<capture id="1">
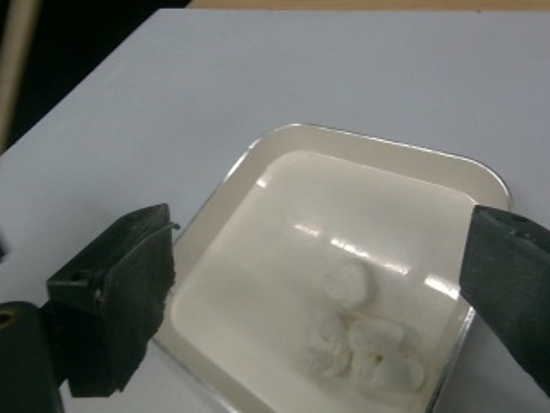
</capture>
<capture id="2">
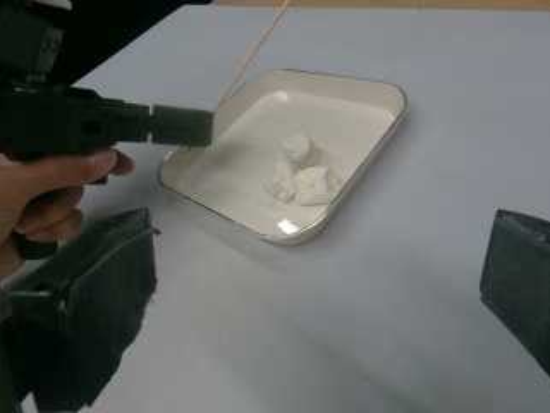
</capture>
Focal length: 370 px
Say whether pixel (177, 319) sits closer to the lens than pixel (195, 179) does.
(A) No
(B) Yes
B
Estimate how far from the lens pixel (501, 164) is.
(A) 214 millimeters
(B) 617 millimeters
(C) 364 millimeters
A
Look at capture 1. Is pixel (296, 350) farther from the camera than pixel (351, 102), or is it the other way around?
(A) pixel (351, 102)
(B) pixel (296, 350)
A
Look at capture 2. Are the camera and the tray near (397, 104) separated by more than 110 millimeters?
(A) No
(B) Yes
B
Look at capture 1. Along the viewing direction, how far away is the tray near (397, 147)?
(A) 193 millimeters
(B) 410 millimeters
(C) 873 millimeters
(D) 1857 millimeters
A
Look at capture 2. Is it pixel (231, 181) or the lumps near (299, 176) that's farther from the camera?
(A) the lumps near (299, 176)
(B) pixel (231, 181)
B
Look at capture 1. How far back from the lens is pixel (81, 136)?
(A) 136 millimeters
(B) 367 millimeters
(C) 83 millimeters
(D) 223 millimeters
B
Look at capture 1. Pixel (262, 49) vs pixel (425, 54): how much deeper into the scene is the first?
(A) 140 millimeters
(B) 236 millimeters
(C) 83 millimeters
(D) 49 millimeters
C
